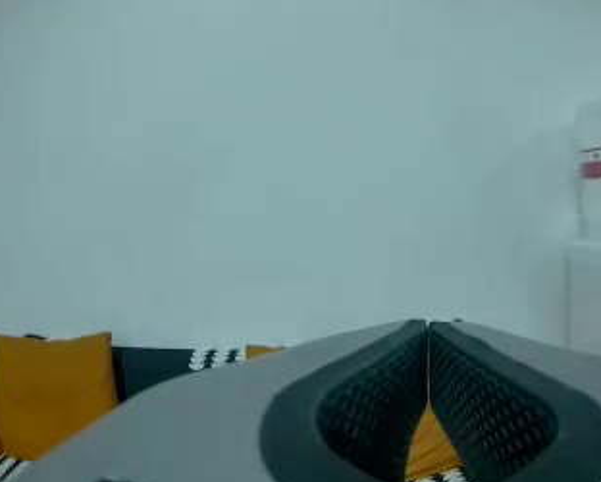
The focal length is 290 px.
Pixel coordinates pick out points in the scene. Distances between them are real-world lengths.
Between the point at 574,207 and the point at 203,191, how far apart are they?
4.005 feet

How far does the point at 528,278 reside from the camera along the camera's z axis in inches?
30.36

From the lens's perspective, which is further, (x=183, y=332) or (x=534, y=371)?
(x=183, y=332)

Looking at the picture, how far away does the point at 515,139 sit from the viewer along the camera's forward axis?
71.2 cm

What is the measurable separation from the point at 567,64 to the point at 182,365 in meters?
1.635

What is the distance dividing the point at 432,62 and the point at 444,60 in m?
0.042

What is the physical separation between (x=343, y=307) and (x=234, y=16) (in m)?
0.918

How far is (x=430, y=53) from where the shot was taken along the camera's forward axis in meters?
0.709

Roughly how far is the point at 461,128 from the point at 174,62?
0.893 meters

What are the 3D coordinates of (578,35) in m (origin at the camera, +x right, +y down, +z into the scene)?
(1.043, -0.811, 0.597)

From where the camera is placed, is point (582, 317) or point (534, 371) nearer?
point (534, 371)

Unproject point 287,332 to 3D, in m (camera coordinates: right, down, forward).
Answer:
(-0.042, 0.258, 0.871)

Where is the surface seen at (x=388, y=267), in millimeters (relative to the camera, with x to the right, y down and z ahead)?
(241, 80, 815)

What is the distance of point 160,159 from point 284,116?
14.62 inches

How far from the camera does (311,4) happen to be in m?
0.733

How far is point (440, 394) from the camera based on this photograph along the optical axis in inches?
3.91

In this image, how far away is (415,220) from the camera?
0.790 m

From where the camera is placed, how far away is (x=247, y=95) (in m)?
0.793

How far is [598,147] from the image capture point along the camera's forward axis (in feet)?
1.704

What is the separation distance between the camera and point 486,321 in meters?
0.807
